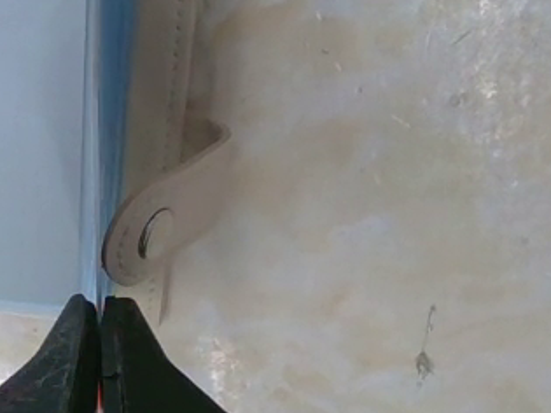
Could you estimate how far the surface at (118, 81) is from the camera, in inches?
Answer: ~6.4 inches.
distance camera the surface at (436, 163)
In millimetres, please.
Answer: ~177 millimetres.
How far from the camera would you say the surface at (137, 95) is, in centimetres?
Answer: ~16.6 centimetres.
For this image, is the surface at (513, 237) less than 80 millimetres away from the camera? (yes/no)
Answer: No.
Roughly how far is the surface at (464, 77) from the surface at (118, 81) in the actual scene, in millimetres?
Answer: ~73 millimetres.
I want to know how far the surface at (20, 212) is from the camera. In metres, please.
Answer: ~0.171 metres.
